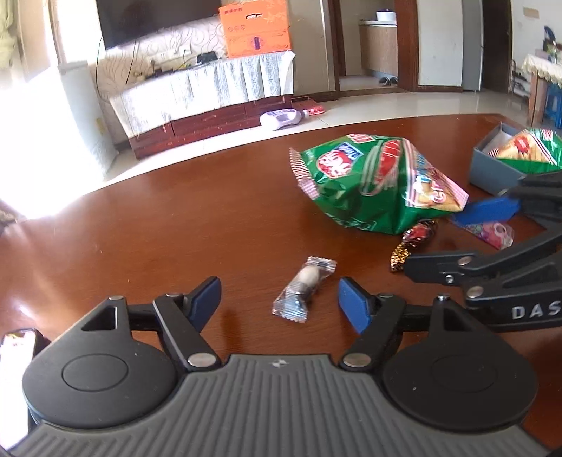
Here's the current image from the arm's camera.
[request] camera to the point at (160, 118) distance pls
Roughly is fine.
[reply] around 151 cm
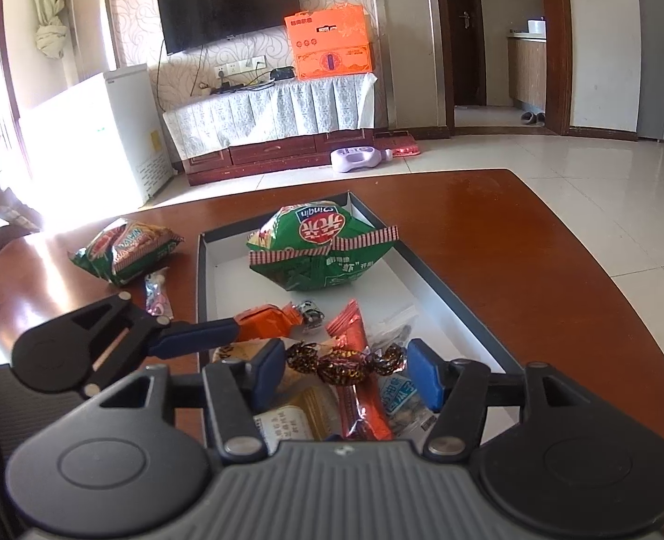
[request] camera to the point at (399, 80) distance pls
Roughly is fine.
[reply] around 193 cm
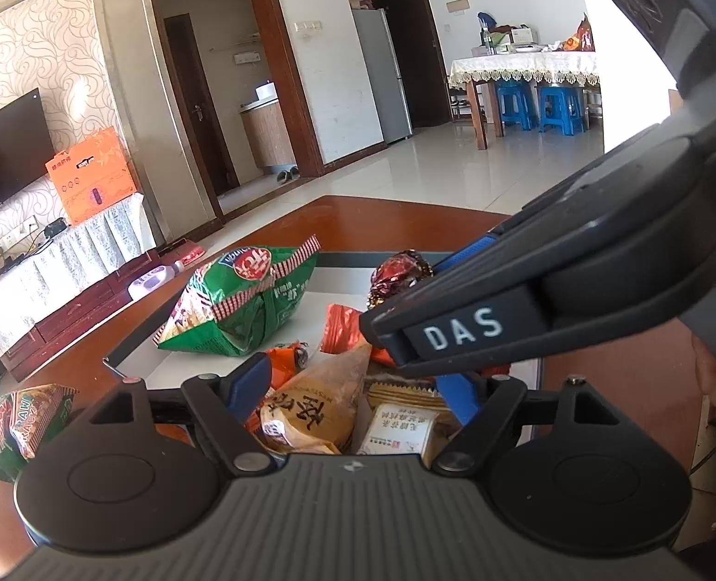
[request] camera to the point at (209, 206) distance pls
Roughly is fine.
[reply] around 212 cm
